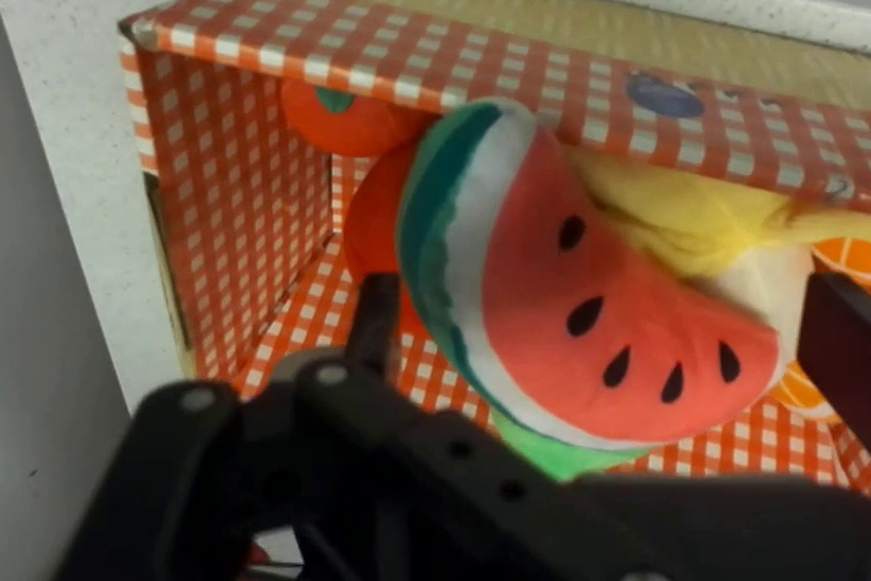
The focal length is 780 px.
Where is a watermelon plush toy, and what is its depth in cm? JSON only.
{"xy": [612, 362], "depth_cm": 17.9}
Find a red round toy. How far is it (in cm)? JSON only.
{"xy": [348, 124], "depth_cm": 24.0}
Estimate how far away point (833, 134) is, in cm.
18.0
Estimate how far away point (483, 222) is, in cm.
15.5
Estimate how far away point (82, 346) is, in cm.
58.7
